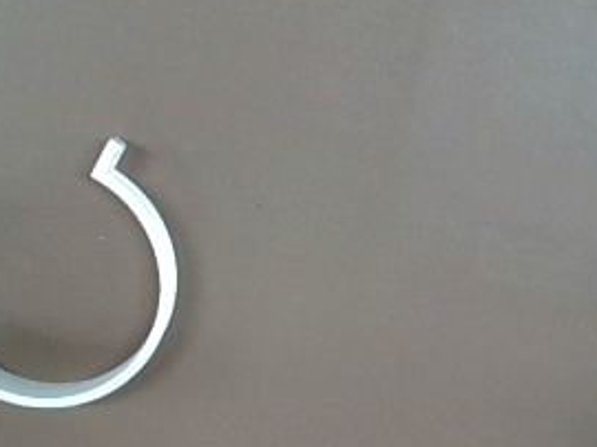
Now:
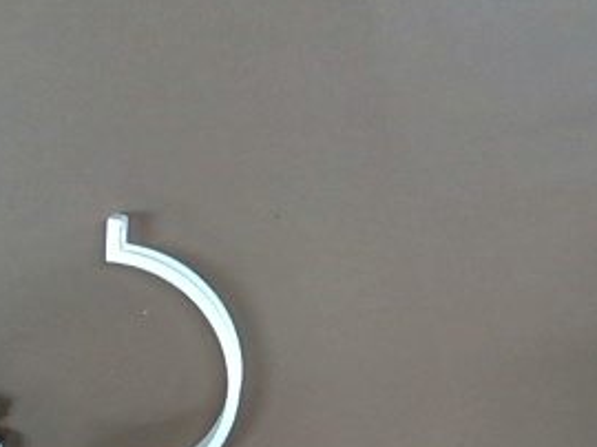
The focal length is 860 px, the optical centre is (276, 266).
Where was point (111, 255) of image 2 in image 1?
[97, 173]
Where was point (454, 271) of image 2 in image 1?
[391, 323]
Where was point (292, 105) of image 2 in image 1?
[318, 114]
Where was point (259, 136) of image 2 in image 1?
[277, 128]
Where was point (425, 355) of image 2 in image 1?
[333, 385]
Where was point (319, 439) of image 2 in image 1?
[206, 419]
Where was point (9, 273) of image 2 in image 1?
out of view
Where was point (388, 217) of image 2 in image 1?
[355, 251]
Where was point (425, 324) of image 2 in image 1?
[346, 358]
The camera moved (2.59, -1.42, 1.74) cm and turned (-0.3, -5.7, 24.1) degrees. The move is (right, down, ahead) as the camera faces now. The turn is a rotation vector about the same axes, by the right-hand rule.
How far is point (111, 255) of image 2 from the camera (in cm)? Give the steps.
Same point in image 1: (97, 173)
Lens distortion: small
Without the rotation = (97, 173) rotated by (0.3, 5.7, -24.1) degrees = (160, 233)
Disparity in x = 160 - 111 = 49 px
Pixels from centre = 160 - 276 = -116 px
Depth = (focal length * move right - pixels from centre * move ahead) / disparity = (860 * 2.59 - (-116) * 1.74) / 49 = (2227.4 - (-201.84)) / 49 = 2429.24 / 49 = 49.6 cm
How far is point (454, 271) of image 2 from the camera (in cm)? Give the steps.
Same point in image 1: (391, 323)
Lens distortion: small
Without the rotation = (391, 323) rotated by (0.3, 5.7, -24.1) degrees = (490, 249)
Disparity in x = 490 - 454 = 36 px
Pixels from centre = 490 - 276 = 214 px
Depth = (focal length * move right - pixels from centre * move ahead) / disparity = (860 * 2.59 - 214 * 1.74) / 36 = (2227.4 - 372.36) / 36 = 1855.04 / 36 = 51.5 cm
